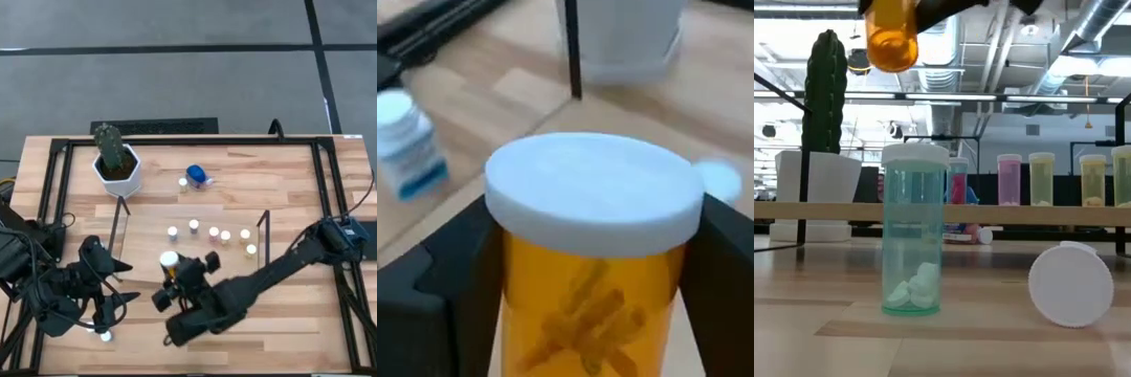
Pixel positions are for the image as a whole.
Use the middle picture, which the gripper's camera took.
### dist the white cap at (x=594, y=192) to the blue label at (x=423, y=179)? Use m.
approx 0.308 m

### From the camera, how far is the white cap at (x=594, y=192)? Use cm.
About 8.9 cm from the camera.

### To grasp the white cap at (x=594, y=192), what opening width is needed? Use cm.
About 4.3 cm.

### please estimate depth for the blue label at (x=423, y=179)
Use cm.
Its depth is about 37.5 cm.

